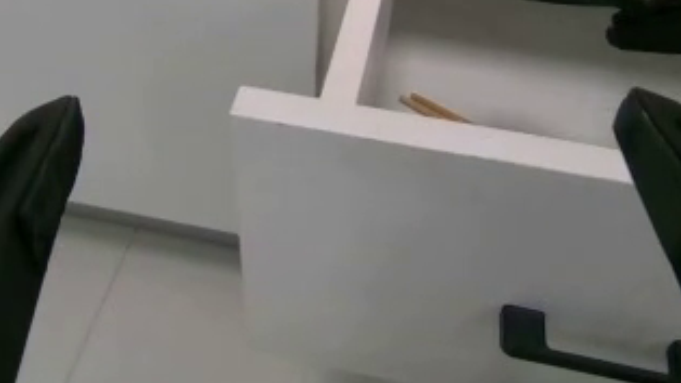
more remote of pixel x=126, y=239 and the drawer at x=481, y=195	Pixel x=126, y=239.
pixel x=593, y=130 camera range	20.8 inches.
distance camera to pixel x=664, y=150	4.5 inches.
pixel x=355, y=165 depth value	10.4 inches.
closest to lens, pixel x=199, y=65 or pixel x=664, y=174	Pixel x=664, y=174.
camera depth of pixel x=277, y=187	11.2 inches.
